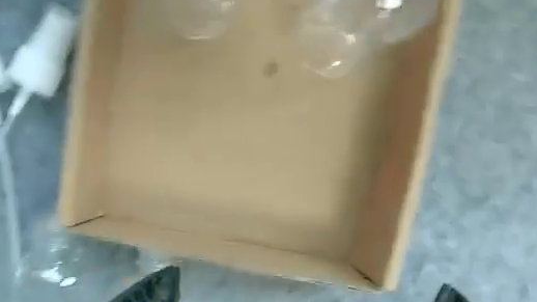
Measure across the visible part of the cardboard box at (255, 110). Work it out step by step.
True size: about 15.5 cm
Edge pixels: (73, 80), (430, 139)
Size in pixels = sqrt((430 - 73)^2 + (139 - 80)^2) = 362 px
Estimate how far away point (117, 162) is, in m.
0.243
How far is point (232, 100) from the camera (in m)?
0.240
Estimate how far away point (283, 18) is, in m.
0.236
